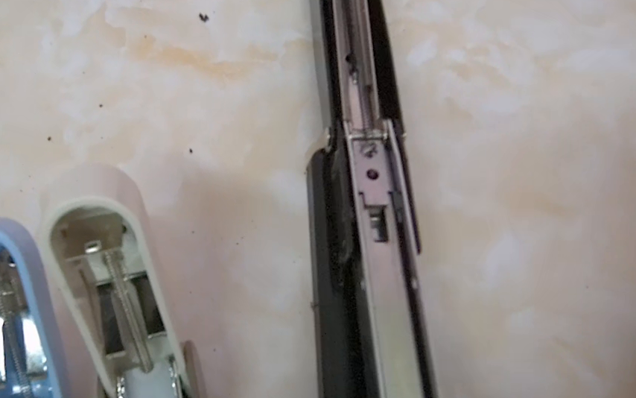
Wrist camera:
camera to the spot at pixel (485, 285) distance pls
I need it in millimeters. ~177 millimeters
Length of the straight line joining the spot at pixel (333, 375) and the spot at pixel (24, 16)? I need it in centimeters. ~18.8 centimeters
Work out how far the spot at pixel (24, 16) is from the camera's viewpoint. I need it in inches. ~8.1 inches
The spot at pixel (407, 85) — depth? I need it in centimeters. ~20.9 centimeters
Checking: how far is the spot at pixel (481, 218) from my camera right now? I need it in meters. ~0.188 meters
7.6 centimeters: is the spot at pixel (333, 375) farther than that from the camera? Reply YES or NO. YES
